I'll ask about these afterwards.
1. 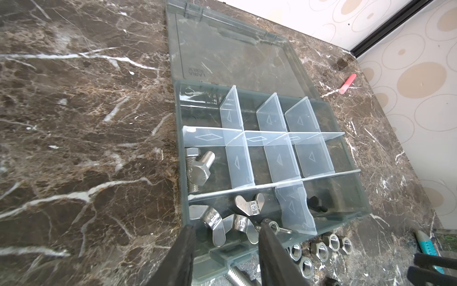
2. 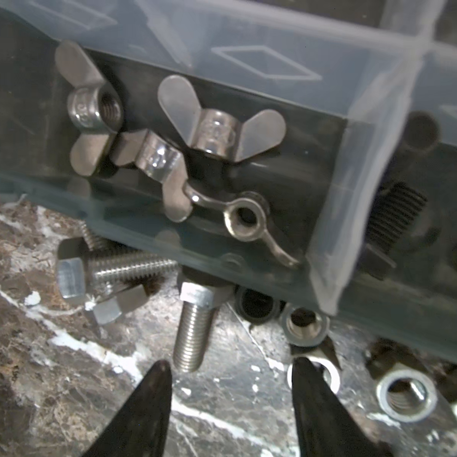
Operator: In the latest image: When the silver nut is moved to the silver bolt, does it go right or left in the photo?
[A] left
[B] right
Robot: A
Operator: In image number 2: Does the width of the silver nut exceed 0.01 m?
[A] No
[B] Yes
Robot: B
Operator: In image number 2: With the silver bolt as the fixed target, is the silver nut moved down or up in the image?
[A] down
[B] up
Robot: B
